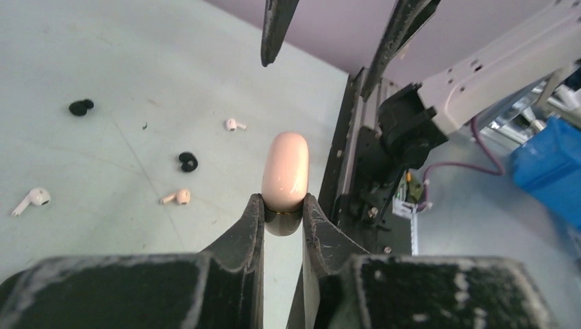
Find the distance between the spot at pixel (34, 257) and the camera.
I'd say 26.1cm.

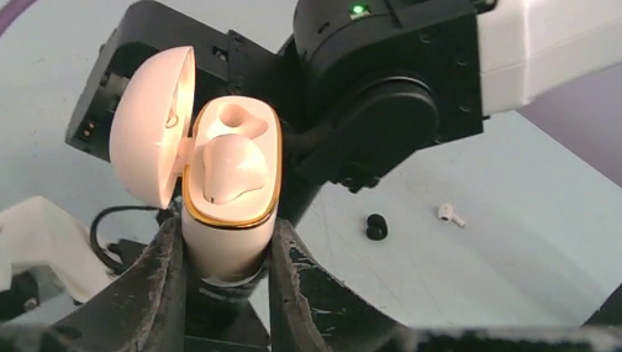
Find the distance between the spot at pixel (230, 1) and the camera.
I'd say 77.3cm.

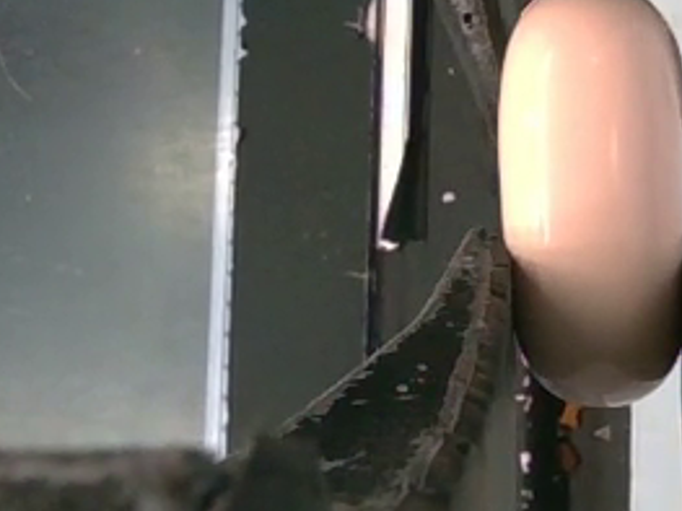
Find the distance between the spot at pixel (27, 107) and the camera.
I'd say 48.9cm.

